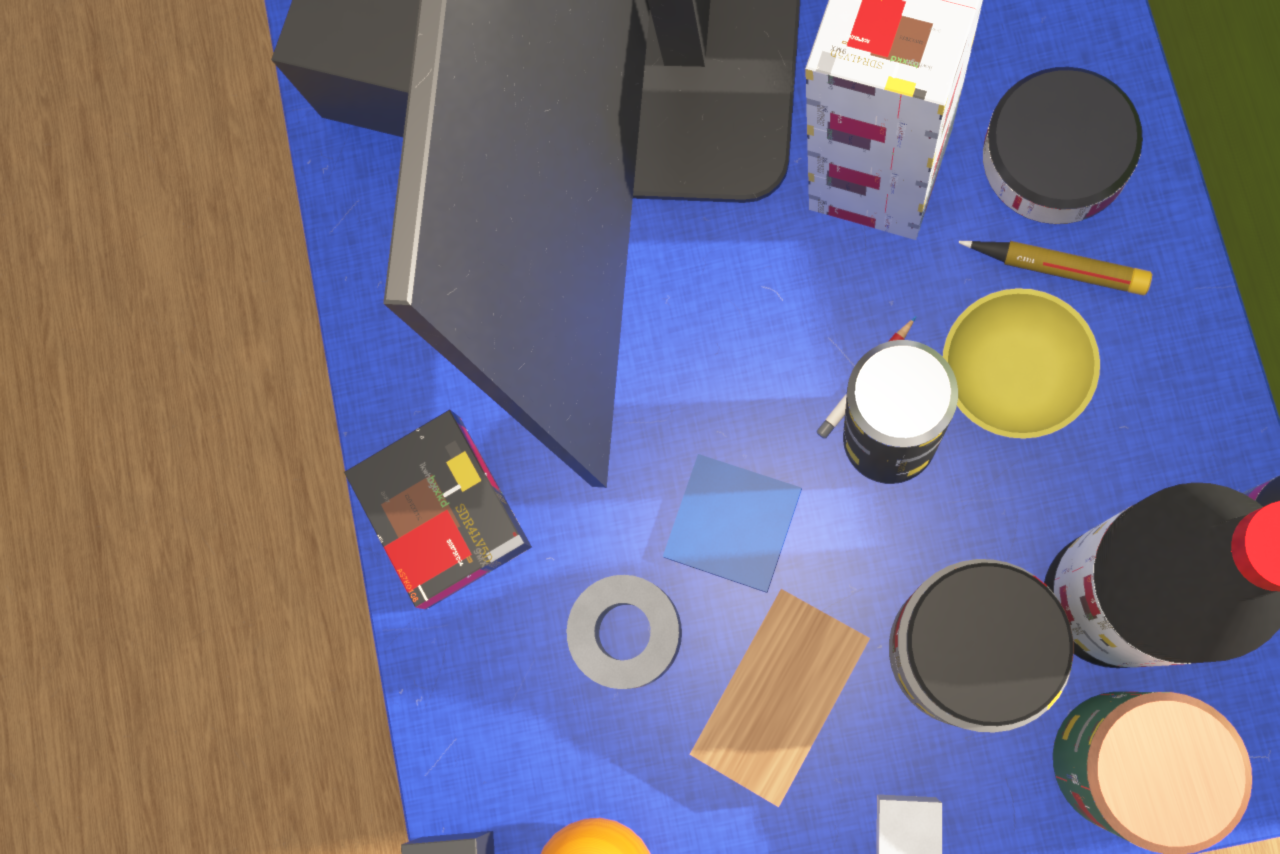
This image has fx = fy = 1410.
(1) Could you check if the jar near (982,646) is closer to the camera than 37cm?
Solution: No
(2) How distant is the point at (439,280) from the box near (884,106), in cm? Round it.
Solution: 32cm
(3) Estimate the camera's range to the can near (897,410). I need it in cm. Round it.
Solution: 68cm
